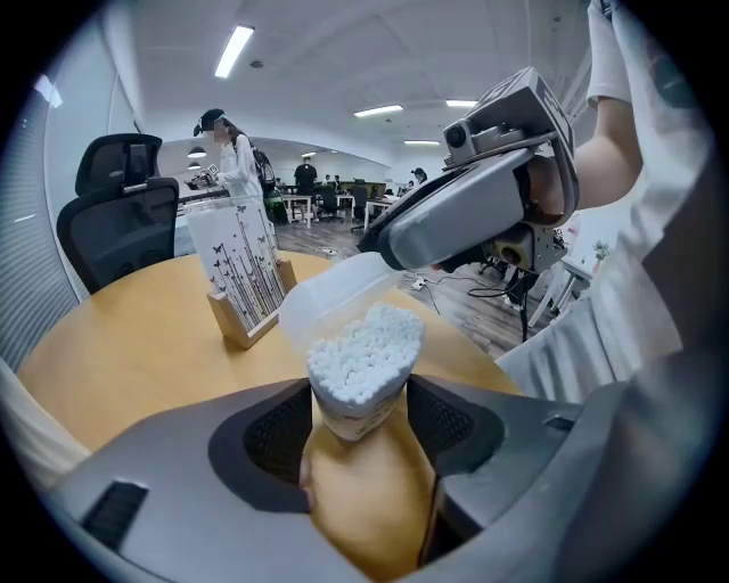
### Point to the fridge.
I can't spot any fridge.

